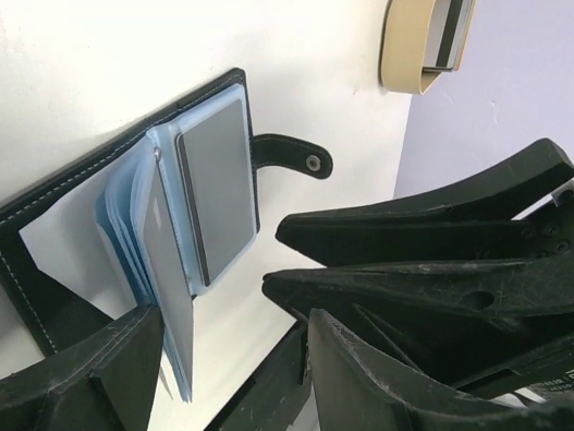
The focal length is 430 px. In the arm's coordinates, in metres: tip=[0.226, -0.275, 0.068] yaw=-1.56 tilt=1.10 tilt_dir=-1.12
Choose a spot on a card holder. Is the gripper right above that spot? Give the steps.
Card holder: pixel (59, 316)
Going straight down, the gripper lands at: (162, 288)
Offset right in the image: about -0.028 m
Offset up in the image: about -0.006 m
Image right, in the arm's axes = (cos(yaw), sin(yaw)) = (cos(-1.56), sin(-1.56)) = (0.011, -1.000)
Image up, in the arm's axes = (-sin(yaw), cos(yaw)) = (1.000, 0.011)
Move = offset right * image right + offset up * image up = -0.028 * (0.011, -1.000) + (-0.006) * (1.000, 0.011) = (-0.006, 0.028) m
New position = tip + move = (0.226, -0.275) + (-0.006, 0.028) = (0.220, -0.247) m
Distance to move = sqrt((-0.006)^2 + 0.028^2) = 0.029 m
Lined up (within 0.02 m)? 0.029 >= 0.02, so no
